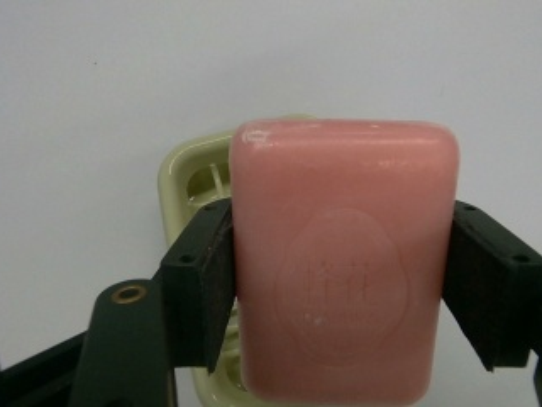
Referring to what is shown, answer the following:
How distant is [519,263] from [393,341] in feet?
0.105

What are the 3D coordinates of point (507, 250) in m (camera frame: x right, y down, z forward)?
(0.047, 0.009, 0.070)

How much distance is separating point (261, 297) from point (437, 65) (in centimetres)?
20.3

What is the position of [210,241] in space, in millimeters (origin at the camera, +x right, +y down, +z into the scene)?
(-12, 8, 79)

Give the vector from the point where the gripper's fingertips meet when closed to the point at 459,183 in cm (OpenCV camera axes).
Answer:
(8.4, -1.8, 7.9)

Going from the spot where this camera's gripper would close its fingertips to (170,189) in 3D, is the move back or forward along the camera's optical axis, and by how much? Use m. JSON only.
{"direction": "forward", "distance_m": 0.053}

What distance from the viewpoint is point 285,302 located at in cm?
8.3

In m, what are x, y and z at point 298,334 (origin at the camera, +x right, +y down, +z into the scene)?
(0.007, 0.030, 0.083)

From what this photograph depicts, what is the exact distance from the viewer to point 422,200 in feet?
0.254

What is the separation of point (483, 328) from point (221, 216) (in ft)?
0.207

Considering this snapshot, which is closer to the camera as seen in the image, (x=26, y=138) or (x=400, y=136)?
(x=400, y=136)

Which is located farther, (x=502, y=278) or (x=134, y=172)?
(x=134, y=172)

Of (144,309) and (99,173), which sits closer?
(144,309)

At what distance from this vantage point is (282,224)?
80 mm

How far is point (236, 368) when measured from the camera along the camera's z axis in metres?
0.143

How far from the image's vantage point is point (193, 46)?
0.774 feet

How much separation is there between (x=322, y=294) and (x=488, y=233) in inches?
1.53

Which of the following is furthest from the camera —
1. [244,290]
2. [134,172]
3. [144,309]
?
[134,172]

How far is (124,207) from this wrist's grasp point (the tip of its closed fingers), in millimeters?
127

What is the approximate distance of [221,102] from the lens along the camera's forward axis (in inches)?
8.63

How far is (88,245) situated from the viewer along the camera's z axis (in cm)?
19.2

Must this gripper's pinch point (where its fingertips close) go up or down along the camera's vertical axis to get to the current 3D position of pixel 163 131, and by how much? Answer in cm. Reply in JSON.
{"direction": "up", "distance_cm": 4.9}

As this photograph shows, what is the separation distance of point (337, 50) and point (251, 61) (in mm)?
55

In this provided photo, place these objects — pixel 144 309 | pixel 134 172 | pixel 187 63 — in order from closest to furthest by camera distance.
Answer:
pixel 144 309 → pixel 134 172 → pixel 187 63

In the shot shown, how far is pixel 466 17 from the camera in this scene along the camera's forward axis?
0.765ft

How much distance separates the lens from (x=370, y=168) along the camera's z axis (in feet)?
0.251
